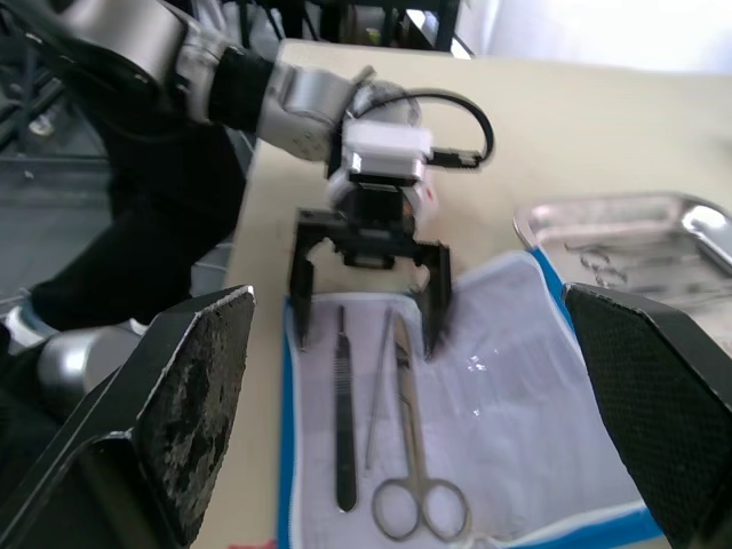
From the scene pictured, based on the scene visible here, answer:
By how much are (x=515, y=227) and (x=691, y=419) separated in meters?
0.31

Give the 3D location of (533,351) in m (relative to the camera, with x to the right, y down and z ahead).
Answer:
(0.099, 0.048, 0.262)

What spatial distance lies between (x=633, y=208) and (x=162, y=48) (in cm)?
38.4

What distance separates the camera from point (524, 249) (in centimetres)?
33.8

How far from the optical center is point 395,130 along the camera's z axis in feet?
0.85

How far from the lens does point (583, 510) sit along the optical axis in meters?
0.20

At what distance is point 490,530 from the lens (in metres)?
0.19

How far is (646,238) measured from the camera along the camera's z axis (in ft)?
1.20

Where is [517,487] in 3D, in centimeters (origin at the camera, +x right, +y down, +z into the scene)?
(7.2, 10.2, 20.7)

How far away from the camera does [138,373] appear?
61 millimetres

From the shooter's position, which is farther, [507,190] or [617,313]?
[507,190]

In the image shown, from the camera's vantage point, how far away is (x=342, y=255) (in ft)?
1.02

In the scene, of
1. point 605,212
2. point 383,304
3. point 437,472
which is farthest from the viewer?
point 605,212

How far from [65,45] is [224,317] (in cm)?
28.1

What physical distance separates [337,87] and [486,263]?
160 mm

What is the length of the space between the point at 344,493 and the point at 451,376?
0.09 m

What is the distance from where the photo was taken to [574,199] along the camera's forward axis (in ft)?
1.21

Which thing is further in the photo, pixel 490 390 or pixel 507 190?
pixel 507 190

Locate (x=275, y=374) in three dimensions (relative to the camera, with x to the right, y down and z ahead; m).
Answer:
(-0.050, 0.058, 0.247)

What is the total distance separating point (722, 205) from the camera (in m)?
0.41

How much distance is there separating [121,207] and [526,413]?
89.7 centimetres

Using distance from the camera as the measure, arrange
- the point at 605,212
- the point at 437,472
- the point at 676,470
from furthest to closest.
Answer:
the point at 605,212 → the point at 437,472 → the point at 676,470

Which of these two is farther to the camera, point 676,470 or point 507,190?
point 507,190
